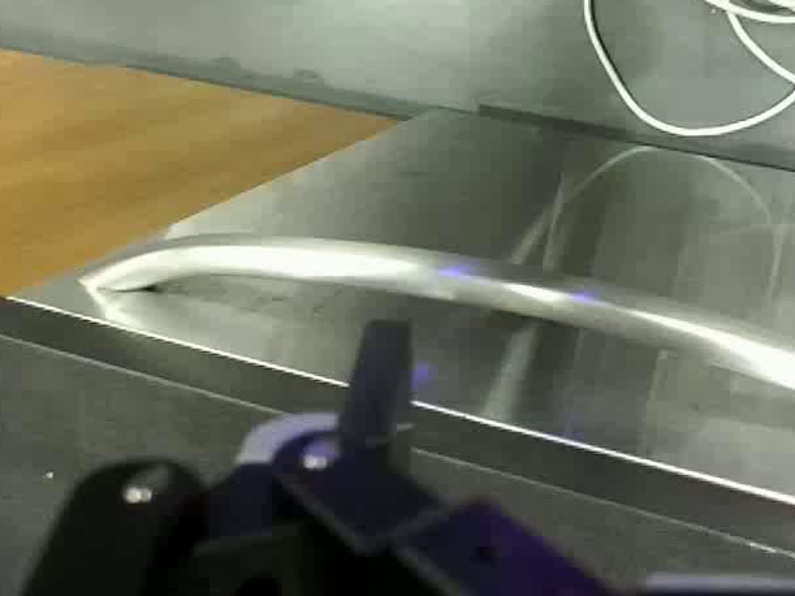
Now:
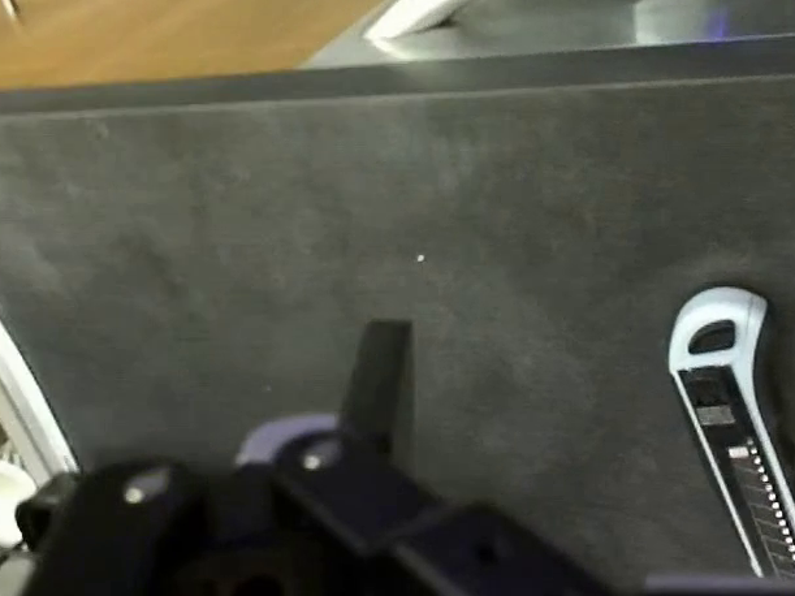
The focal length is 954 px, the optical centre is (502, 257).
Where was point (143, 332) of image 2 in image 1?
out of view
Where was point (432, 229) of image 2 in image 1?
[63, 456]
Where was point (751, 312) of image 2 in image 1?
hidden
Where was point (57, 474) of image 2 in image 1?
out of view
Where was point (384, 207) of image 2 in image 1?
[31, 429]
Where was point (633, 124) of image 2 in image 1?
[219, 424]
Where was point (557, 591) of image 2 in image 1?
on the gripper
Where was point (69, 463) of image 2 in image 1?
out of view
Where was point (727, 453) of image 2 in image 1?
out of view
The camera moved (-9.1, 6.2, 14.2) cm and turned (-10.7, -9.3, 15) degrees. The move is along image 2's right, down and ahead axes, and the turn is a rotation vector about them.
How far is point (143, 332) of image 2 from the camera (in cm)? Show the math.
Same point in image 1: out of view, so can't triangulate
Estimated depth ≈ 48.4 cm
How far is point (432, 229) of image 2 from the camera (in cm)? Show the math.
Same point in image 1: (63, 456)
Lens distortion: small
Corrected for the turn = (63, 456) rotated by (10.7, 9.3, -15) degrees = (285, 349)
Parallax in x = 285 - 432 = -147 px
Pixels from centre = 285 - 502 = -217 px
Depth = (focal length * move right - pixels from centre * move ahead) / parallax = (954 * (-9.1) - (-217) * 14.2) / (-147) = (-8681.4 - (-3081.4)) / (-147) = -5600 / (-147) = 38.1 cm
